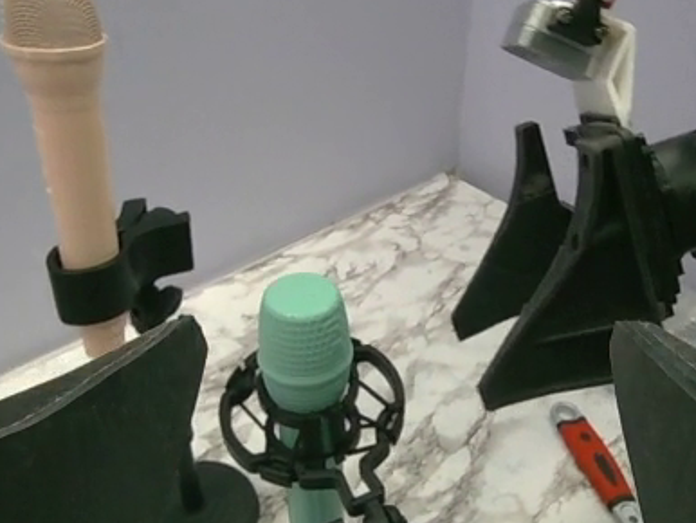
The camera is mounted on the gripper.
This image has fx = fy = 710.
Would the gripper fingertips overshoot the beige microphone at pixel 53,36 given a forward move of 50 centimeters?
yes
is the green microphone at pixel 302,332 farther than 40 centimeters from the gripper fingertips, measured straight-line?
no
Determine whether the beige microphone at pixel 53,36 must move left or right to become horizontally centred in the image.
right
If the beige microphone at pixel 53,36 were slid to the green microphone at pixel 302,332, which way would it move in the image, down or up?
down
